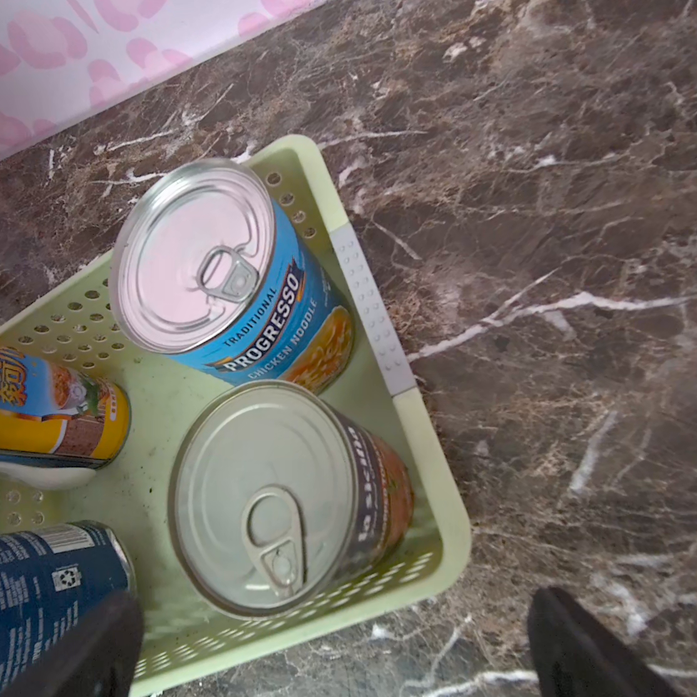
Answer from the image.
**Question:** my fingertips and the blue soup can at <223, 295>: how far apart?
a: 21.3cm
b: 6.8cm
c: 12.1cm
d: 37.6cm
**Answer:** c

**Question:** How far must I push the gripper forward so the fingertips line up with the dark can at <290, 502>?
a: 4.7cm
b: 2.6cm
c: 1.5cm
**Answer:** a

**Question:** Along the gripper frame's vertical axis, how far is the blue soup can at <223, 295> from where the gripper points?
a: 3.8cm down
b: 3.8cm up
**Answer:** b

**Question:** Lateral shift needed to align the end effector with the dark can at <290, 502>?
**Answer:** 1.4cm to the left

